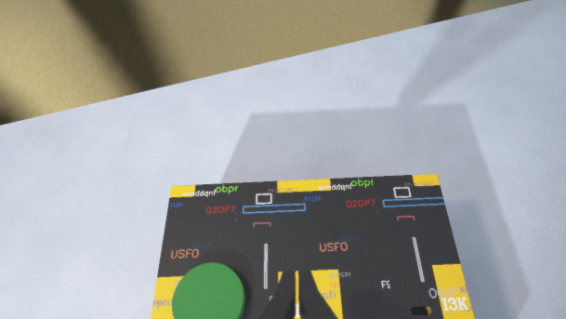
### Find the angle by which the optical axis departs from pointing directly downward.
29 degrees

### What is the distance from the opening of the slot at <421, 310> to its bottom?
0.7 cm

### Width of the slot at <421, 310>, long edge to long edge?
0.4 cm

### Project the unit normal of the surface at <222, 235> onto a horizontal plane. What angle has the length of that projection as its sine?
0 degrees

